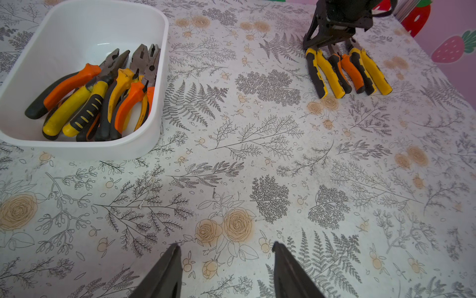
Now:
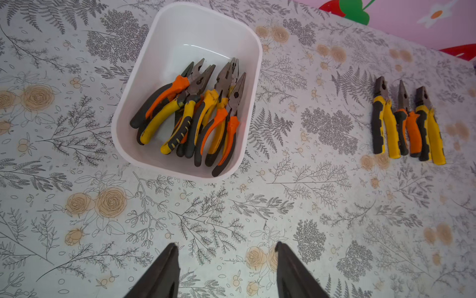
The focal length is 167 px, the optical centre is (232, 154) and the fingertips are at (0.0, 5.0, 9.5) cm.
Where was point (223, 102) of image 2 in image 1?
[141, 79]
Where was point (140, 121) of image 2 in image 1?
[38, 110]
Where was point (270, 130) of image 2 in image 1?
[204, 100]
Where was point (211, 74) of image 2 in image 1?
[126, 58]
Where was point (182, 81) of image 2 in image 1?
[91, 68]
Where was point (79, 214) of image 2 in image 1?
out of view
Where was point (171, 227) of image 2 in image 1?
[97, 221]
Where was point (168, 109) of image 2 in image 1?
[78, 96]
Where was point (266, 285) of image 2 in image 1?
[227, 261]
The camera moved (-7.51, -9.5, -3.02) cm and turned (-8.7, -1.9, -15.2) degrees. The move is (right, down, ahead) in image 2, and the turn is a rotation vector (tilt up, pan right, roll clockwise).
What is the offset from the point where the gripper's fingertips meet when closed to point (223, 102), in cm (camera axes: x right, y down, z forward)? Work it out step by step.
In image 1: (141, 79)
Lens distortion: small
With the camera's turn undone = (141, 79) rotated by (8.7, 1.9, 15.2) degrees = (168, 25)
Disparity in y = 25 − 102 = -77 px
Pixels from centre = 25 − 154 = -129 px
Depth = (focal length × move down − pixels from centre × move ahead) / disparity = (167 × (-9.5) − (-129) × (-3.02)) / (-77) = (-1586.5 − 389.58) / (-77) = -1976.08 / (-77) = 25.7 cm
Right of the camera ≈ -1.3 cm
Down from the camera ≈ -7.4 cm
Offset = (right, down, depth) − fingertips = (-1.3, -7.4, 25.7) − (0.0, 5.0, 9.5) = (-1.3, -12.4, 16.2) cm
Between the fingers? no
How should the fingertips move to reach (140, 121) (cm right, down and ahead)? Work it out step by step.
In image 1: (38, 110)
Lens distortion: small
With the camera's turn undone = (38, 110) rotated by (8.7, 1.9, 15.2) degrees = (58, 32)
Disparity in y = 32 − 121 = -89 px
Pixels from centre = 32 − 154 = -122 px
Depth = (focal length × move down − pixels from centre × move ahead) / disparity = (167 × (-9.5) − (-122) × (-3.02)) / (-89) = (-1586.5 − 368.44) / (-89) = -1954.94 / (-89) = 22.0 cm
Right of the camera ≈ -12.1 cm
Down from the camera ≈ -4.0 cm
Offset = (right, down, depth) − fingertips = (-12.1, -4.0, 22.0) − (0.0, 5.0, 9.5) = (-12.1, -9.0, 12.5) cm
Between the fingers? no
